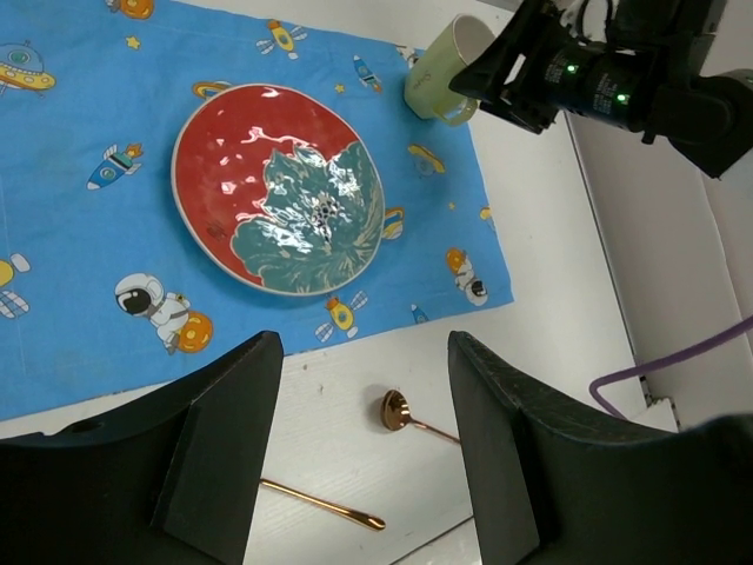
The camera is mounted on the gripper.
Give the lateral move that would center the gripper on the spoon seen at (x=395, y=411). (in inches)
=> right 0.9 in
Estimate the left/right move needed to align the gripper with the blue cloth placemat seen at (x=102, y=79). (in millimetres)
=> left 232 mm
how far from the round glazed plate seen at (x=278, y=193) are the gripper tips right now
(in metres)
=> 0.336 m
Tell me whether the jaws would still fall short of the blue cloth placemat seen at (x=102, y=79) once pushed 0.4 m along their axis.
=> no
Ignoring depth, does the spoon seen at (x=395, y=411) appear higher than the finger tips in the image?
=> no
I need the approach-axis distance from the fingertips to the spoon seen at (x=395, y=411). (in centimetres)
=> 11.5 cm
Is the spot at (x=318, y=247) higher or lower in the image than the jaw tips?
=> higher
